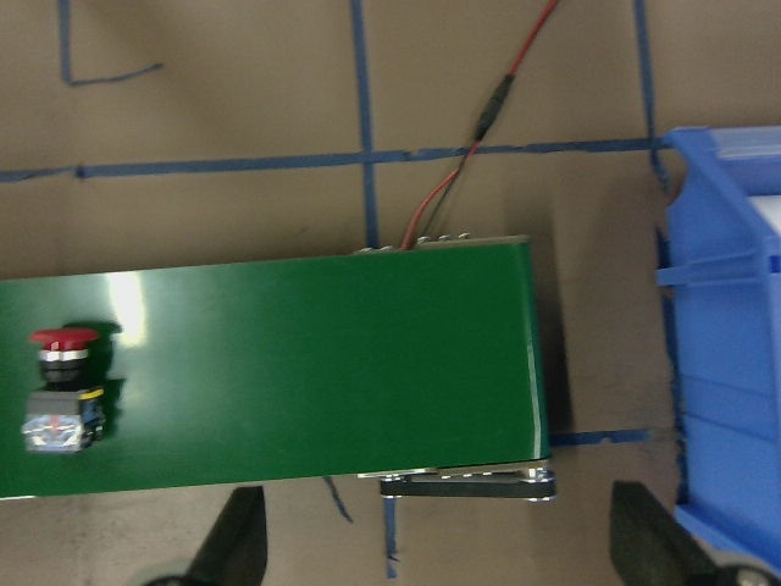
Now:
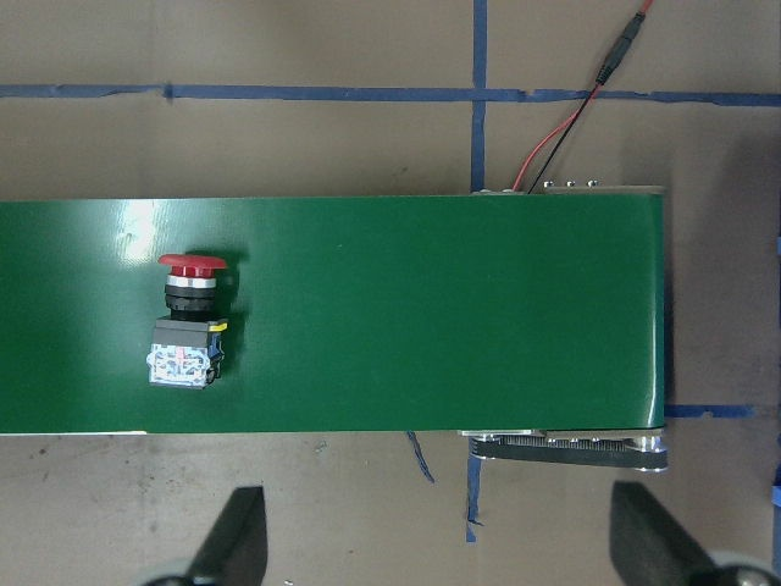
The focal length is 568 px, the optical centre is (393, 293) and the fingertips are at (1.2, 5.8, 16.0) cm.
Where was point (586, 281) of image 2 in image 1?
[463, 327]
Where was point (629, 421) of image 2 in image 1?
[514, 455]
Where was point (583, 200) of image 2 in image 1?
[455, 253]
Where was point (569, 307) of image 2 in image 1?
[448, 352]
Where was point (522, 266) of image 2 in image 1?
[401, 318]
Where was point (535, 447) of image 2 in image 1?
[438, 483]
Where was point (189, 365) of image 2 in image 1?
[63, 432]
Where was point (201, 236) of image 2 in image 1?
[77, 310]
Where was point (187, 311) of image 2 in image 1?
[59, 382]
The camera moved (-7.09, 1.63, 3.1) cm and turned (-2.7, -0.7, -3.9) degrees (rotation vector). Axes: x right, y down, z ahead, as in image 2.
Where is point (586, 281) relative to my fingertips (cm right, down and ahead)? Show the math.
In image 1: (463, 327)
Lens distortion: small
Corrected for the turn = (463, 327) rotated by (2.7, 0.7, 3.9) degrees = (468, 305)
Parallax in x = 468 - 586 = -118 px
Pixels from centre = 468 - 393 = 75 px
Depth = (focal length * move right - pixels from centre * move ahead) / parallax = (568 * (-7.09) - 75 * 3.1) / (-118) = (-4027.12 - 232.5) / (-118) = -4259.62 / (-118) = 36.1 cm
Right of the camera = (x - centre x) * depth / focal length = (586 - 393) * 36.1 / 568 = 12.3 cm
Down from the camera = (y - centre y) * depth / focal length = (281 - 293) * 36.1 / 568 = -0.8 cm
From the fingertips = (right, down, depth) - fingertips = (12.3, -0.8, 36.1) - (1.2, 5.8, 16.0) = (11.1, -6.6, 20.1) cm
Between the fingers? no
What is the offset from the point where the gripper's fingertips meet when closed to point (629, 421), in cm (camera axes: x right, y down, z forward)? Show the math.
In image 1: (514, 455)
Lens distortion: small
Corrected for the turn = (514, 455) rotated by (2.7, 0.7, 3.9) degrees = (509, 435)
Parallax in x = 509 - 629 = -120 px
Pixels from centre = 509 - 393 = 116 px
Depth = (focal length * move right - pixels from centre * move ahead) / parallax = (568 * (-7.09) - 116 * 3.1) / (-120) = (-4027.12 - 359.6) / (-120) = -4386.72 / (-120) = 36.6 cm
Right of the camera = (x - centre x) * depth / focal length = (629 - 393) * 36.6 / 568 = 15.2 cm
Down from the camera = (y - centre y) * depth / focal length = (421 - 293) * 36.6 / 568 = 8.2 cm
From the fingertips = (right, down, depth) - fingertips = (15.2, 8.2, 36.6) - (1.2, 5.8, 16.0) = (14.0, 2.4, 20.6) cm
Between the fingers? no
